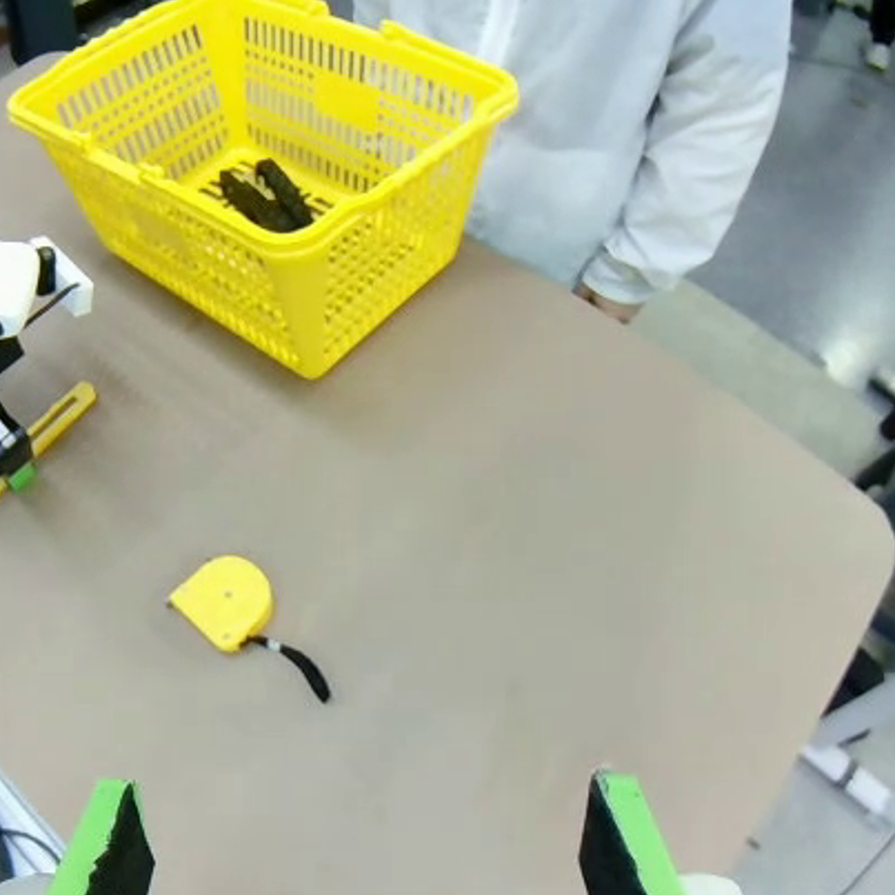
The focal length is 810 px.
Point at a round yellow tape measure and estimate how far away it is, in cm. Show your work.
Position in the image: (227, 598)
Endpoints: (198, 570), (330, 695)
Span in the image = sqrt((330 - 198)**2 + (695 - 570)**2) = 182 px
Actual span ~ 12.4 cm
Distance = focal length * actual span / span in the image = 810 * 12.4 / 182 = 55.2 cm
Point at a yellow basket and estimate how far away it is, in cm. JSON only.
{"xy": [203, 87], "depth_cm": 68.3}
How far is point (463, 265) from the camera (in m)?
0.685
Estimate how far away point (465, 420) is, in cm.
61.3
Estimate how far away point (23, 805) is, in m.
0.637
